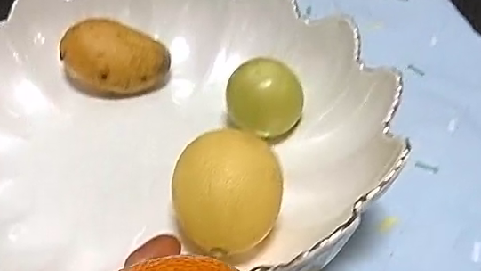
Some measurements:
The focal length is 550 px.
In the camera image, which way does the gripper travel when it goes straight from the round green fruit @ <263, 97> over to the brownish-yellow mango-like fruit @ <114, 56>: left or right? Left
Would it be a mistake to describe the round green fruit @ <263, 97> as being to the left of the brownish-yellow mango-like fruit @ <114, 56> in this photo? Yes
Rotate this image 180 degrees: would the brownish-yellow mango-like fruit @ <114, 56> then appear lower than the round green fruit @ <263, 97>? Yes
